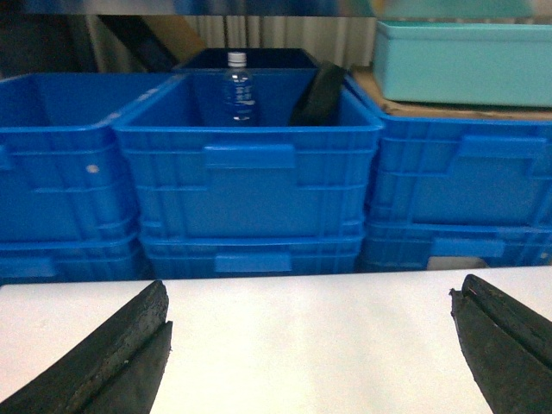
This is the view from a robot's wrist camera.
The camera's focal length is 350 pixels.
how far do the fingers have to go forward to get to the blue crate @ (211, 180)
A. 162 mm B. 312 mm
B
Which way must you shift to be aligned with the blue crate @ (211, 180): left or right?
A. left B. right
A
